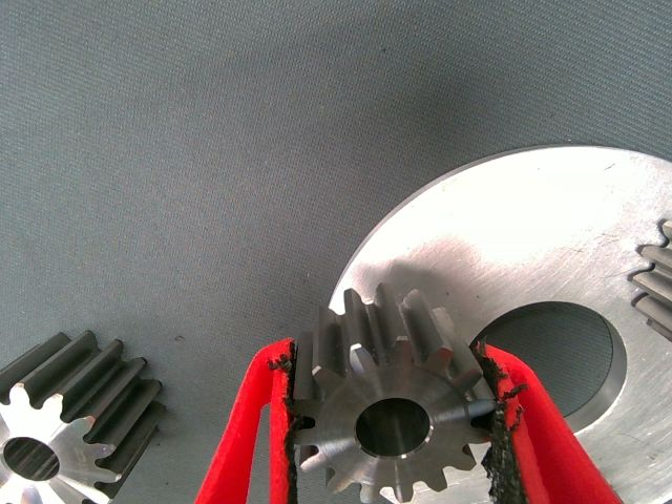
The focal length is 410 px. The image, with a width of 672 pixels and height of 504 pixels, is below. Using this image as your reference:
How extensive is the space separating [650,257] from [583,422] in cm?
5.8

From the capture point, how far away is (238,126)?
114 mm

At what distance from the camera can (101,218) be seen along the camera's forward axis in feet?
0.405

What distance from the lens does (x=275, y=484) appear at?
0.065 m

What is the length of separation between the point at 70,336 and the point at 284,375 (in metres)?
0.097

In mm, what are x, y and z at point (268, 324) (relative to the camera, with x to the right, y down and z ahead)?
(-24, 22, 133)

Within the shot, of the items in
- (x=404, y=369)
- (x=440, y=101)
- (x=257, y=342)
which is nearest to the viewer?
(x=404, y=369)

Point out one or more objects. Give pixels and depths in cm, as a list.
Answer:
- silver gear (389,410): 8.5 cm

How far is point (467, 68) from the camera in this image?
0.107 m

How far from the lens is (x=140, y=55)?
10.9 centimetres

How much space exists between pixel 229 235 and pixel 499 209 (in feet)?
0.255

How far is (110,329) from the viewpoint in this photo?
136mm

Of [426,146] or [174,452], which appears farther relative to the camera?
[174,452]

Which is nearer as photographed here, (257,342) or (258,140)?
(258,140)

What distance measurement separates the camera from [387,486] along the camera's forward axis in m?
0.087

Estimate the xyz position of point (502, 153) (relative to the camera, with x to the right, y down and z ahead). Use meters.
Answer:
(0.043, -0.028, 0.110)

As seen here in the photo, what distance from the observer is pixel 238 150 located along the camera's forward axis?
116mm

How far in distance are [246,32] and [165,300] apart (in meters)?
0.084
